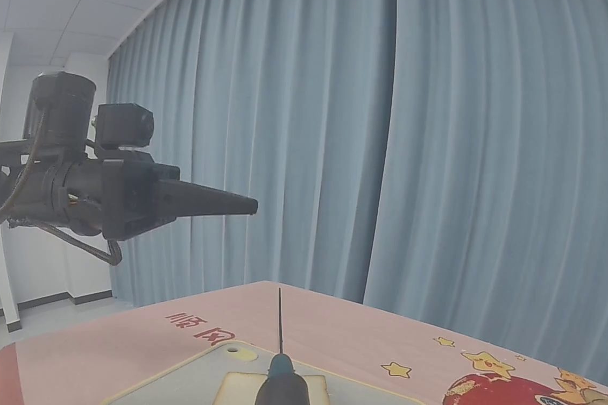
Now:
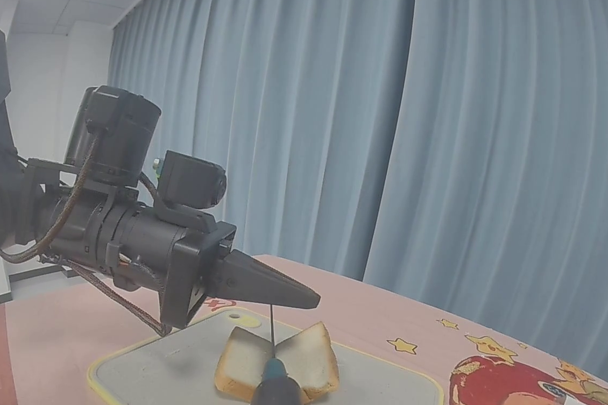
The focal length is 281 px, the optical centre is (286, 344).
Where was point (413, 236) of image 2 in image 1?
[410, 251]
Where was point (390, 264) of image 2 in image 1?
[390, 284]
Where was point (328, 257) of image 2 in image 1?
[328, 281]
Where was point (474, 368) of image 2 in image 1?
[469, 387]
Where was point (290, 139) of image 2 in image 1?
[284, 162]
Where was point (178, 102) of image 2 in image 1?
[176, 130]
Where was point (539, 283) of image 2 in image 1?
[539, 289]
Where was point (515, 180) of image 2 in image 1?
[507, 188]
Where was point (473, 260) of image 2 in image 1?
[471, 270]
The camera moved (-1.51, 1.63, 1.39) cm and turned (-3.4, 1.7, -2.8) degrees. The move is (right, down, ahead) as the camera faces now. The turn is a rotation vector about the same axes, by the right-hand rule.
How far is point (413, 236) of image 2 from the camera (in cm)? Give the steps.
In image 1: (410, 251)
Lens distortion: too large to triangulate
Depth: about 89.1 cm
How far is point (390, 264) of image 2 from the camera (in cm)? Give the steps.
In image 1: (390, 284)
Lens distortion: too large to triangulate
Depth: about 95.1 cm
